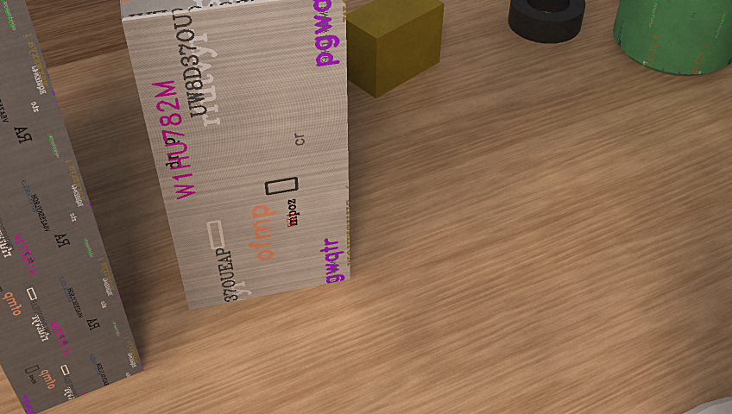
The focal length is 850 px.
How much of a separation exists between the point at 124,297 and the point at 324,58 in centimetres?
18.5

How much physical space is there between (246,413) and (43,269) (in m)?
0.119

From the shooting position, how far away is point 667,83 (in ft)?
1.935

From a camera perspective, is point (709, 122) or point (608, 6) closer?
point (709, 122)

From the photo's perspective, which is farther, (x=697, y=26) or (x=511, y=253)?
(x=697, y=26)

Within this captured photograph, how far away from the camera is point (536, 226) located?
493 millimetres

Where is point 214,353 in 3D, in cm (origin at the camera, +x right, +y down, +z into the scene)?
(-7.7, 7.4, 43.0)

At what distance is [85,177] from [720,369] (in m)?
0.375

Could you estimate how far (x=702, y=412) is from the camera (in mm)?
367

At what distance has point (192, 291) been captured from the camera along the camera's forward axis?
438mm

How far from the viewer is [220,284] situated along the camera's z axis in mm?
440

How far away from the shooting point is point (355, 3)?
26.03 inches

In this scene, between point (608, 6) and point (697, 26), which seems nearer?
point (697, 26)

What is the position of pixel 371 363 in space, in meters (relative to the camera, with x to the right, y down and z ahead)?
(0.003, 0.078, 0.426)

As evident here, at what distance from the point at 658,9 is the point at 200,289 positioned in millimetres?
352

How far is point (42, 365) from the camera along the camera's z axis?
15.15 inches

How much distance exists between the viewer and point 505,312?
0.449 m
